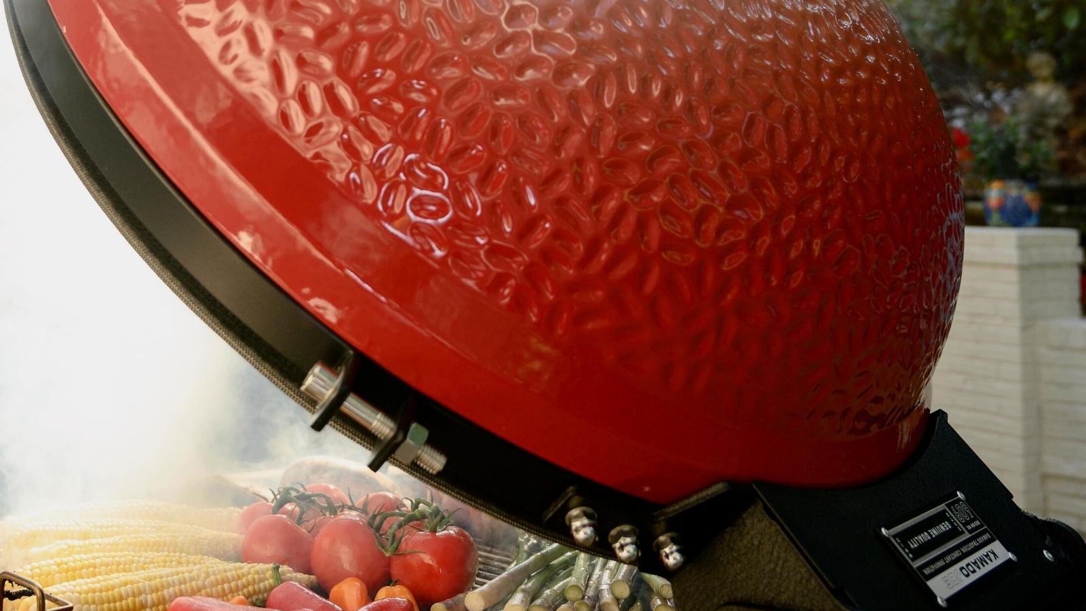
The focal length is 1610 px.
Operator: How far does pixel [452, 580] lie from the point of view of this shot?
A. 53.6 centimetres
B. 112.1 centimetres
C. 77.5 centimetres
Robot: B. 112.1 centimetres
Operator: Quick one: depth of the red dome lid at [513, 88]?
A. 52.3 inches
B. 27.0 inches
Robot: B. 27.0 inches
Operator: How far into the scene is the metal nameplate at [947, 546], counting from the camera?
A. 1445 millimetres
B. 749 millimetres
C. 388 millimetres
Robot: B. 749 millimetres
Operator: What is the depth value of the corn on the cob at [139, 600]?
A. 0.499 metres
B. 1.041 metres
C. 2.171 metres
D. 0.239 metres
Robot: B. 1.041 metres
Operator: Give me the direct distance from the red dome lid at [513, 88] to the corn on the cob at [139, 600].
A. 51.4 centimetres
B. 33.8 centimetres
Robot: A. 51.4 centimetres
